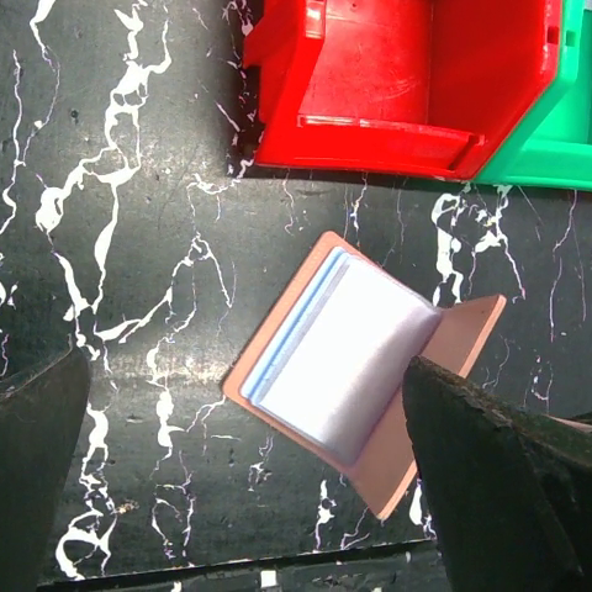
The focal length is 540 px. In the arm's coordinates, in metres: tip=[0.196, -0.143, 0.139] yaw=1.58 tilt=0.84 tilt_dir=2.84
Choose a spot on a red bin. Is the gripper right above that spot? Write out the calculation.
Red bin: at (402, 80)
Going straight down, the gripper lands at: (163, 315)
Error right in the image ≈ 0.132 m
Error up in the image ≈ 0.127 m
Image right, in the arm's axes = (cos(yaw), sin(yaw)) = (cos(1.58), sin(1.58)) = (-0.009, 1.000)
Image up, in the arm's axes = (-sin(yaw), cos(yaw)) = (-1.000, -0.009)
Move = error right * image right + error up * image up = 0.132 * (-0.009, 1.000) + 0.127 * (-1.000, -0.009) = (-0.128, 0.131) m
Goal = tip + move = (0.196, -0.143) + (-0.128, 0.131) = (0.068, -0.012) m
Length of the move = sqrt((-0.128)^2 + 0.131^2) = 0.183 m
Lined up (within 0.02 m)? 0.183 >= 0.02, so no
